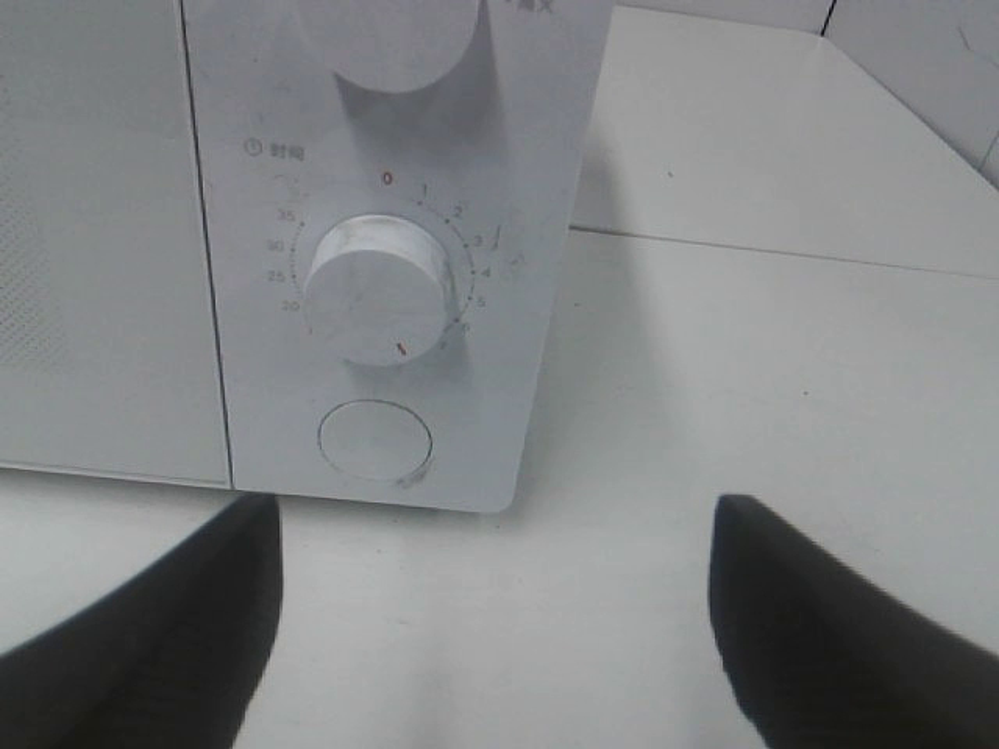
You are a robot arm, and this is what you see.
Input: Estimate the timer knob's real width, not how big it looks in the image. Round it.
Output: 4 cm
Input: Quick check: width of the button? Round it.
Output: 4 cm
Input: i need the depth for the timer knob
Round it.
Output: 19 cm
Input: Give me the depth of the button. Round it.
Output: 25 cm
